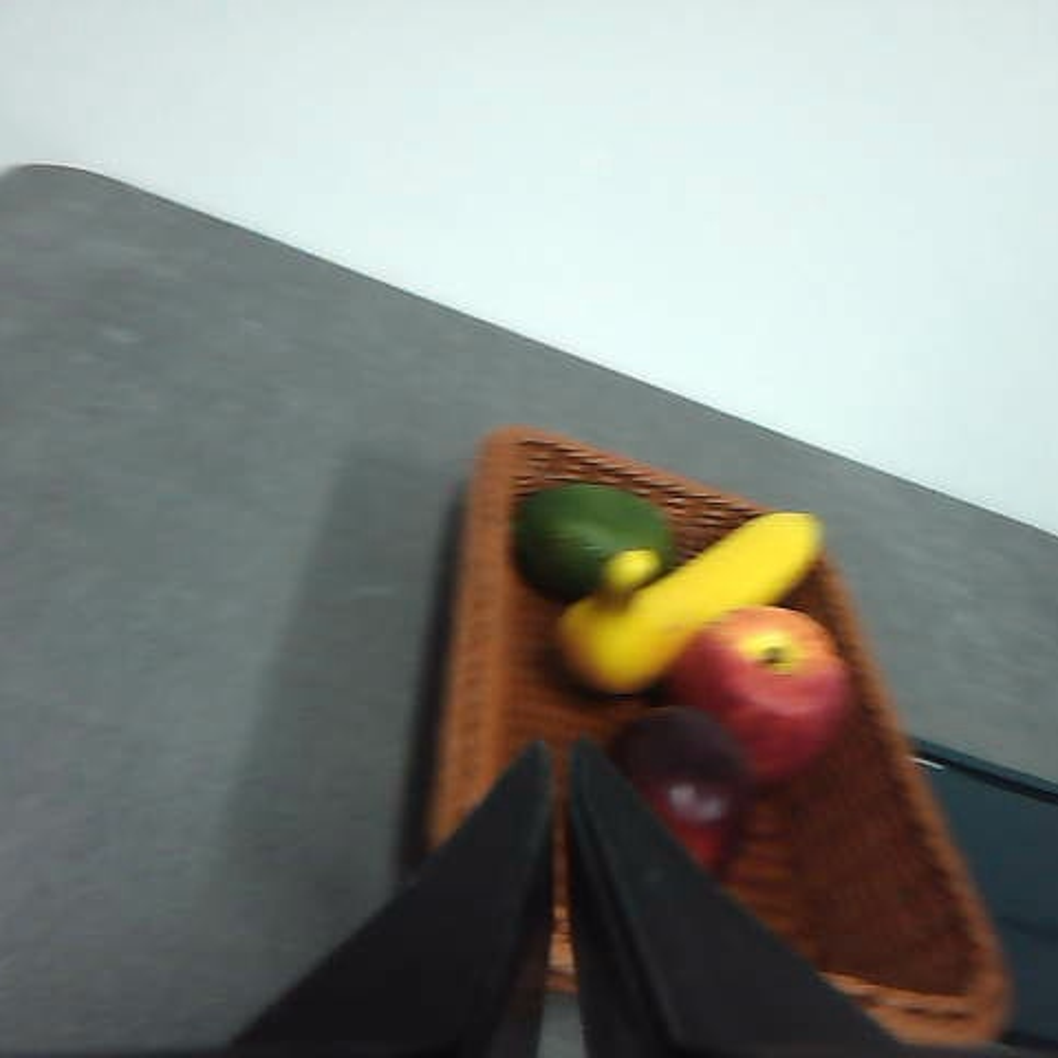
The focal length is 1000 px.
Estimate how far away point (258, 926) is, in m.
0.305
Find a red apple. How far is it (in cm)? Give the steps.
Position in the image: (765, 686)
Endpoints: (708, 630), (831, 740)
Apparent size = sqrt((831 - 708)^2 + (740 - 630)^2) = 165 px
Physical size ≈ 6.4 cm
Depth = focal length * physical size / apparent size = 1000 * 6.4 / 165 = 38.8 cm
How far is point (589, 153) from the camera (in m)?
0.694
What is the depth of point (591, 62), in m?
0.659
